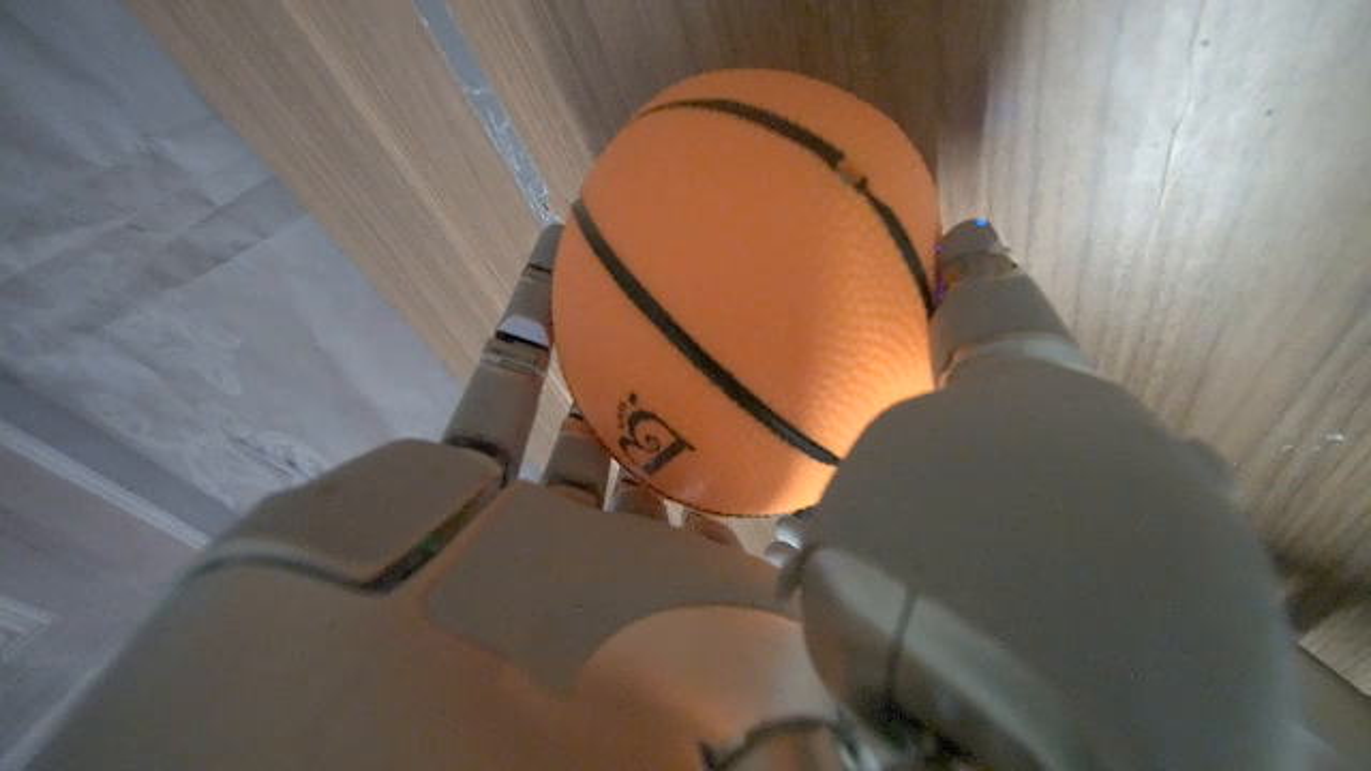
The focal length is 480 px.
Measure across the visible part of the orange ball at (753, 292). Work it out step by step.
Real size ≈ 8.3 cm
Endpoints: (553, 281), (929, 302)
Apparent size = √((929 − 553)² + (302 − 281)²) = 377 px
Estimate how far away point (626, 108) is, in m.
0.18
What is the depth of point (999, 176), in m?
0.14
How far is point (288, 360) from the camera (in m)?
0.37
